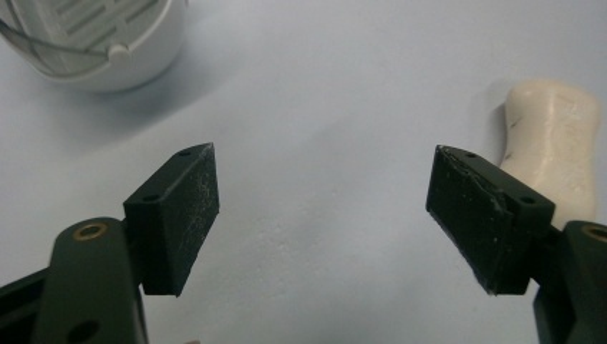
**Question:** How far is it from the surface at (553, 307) over to the cream soap bar near (554, 146)? Answer in a sentence.
**Answer:** distance from the surface at (553, 307) to the cream soap bar near (554, 146) is roughly 5.2 inches

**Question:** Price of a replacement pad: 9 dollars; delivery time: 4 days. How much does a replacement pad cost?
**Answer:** A replacement pad costs 9 dollars.

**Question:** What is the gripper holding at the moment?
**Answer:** Nothing

**Question:** which one is more distant the surface at (553, 307) or the cream soap bar near (554, 146)
Answer in a sentence.
**Answer:** Between the cream soap bar near (554, 146) and the surface at (553, 307), the one that lies farther from the camera is the cream soap bar near (554, 146).

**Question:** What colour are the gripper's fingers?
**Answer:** Black

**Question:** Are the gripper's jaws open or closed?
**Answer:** Open

